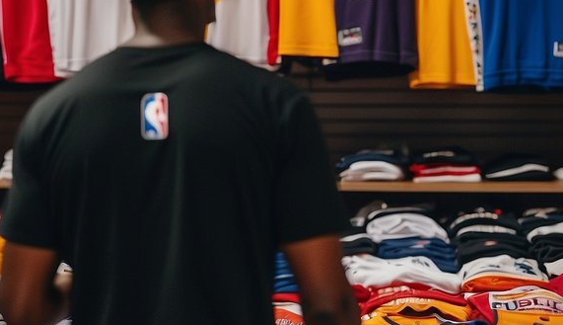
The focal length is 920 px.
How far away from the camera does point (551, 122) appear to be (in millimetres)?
4473

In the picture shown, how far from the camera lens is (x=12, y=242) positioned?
5.15 feet

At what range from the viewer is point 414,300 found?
318 cm

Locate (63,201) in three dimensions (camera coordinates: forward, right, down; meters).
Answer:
(1.53, -0.37, 0.07)

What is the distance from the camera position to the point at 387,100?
175 inches

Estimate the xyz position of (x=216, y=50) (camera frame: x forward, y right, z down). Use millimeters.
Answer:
(1568, -112, -190)

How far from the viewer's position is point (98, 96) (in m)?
1.49

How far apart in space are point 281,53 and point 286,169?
2391 mm

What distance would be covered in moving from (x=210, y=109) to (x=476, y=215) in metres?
2.74

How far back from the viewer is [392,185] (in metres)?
4.02

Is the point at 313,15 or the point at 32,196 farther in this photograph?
the point at 313,15

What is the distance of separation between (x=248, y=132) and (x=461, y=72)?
2632 millimetres

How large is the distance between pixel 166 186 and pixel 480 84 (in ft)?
8.74

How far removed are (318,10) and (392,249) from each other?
3.42ft

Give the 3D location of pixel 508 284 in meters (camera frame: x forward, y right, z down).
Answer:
(3.37, 0.81, 0.44)

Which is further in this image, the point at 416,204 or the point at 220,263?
the point at 416,204

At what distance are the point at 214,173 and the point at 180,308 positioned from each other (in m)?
0.23

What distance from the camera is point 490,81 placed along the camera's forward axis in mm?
3934

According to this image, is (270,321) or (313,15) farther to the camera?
(313,15)

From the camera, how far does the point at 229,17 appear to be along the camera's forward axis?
3943 millimetres

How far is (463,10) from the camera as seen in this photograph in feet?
13.0
